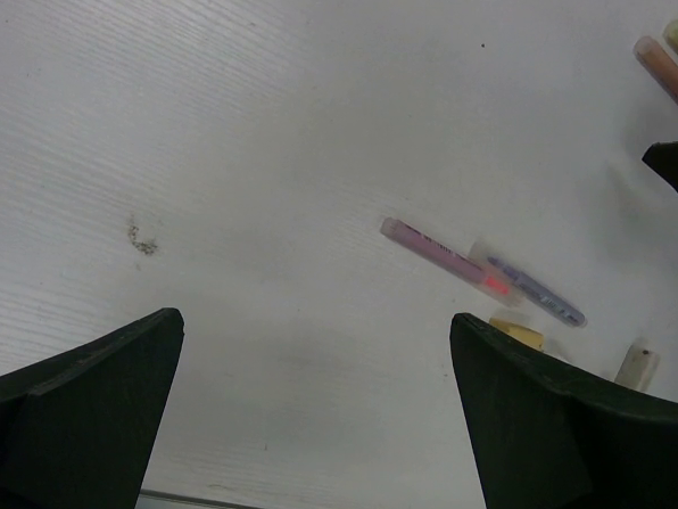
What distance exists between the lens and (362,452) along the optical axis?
0.296m

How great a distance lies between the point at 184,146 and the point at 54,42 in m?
0.072

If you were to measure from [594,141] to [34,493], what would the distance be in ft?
1.185

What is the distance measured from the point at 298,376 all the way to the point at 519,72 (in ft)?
0.786

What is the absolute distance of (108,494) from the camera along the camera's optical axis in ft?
0.327

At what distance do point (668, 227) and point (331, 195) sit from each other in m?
0.285

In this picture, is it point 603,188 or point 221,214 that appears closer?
point 221,214

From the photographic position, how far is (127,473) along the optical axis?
109mm

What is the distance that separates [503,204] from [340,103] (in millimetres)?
130

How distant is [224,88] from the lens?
0.233m

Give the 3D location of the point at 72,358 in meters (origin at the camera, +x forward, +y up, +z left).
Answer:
(0.096, -0.023, 0.060)

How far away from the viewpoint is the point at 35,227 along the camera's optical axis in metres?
0.214

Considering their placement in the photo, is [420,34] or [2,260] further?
[420,34]

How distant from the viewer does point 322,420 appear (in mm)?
283

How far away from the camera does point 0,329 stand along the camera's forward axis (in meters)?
0.215

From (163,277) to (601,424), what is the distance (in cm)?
21.8

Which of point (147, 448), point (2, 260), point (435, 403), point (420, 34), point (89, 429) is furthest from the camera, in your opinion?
point (435, 403)

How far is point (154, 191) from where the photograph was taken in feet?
0.753

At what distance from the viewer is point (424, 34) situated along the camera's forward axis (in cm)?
26.6

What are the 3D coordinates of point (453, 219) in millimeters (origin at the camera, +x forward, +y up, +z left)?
(291, 23, -74)

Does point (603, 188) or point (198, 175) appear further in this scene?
point (603, 188)

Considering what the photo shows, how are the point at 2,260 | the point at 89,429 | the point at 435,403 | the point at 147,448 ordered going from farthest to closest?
the point at 435,403 → the point at 2,260 → the point at 147,448 → the point at 89,429

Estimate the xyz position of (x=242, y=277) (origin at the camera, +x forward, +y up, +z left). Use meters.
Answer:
(0.252, -0.013, 0.055)
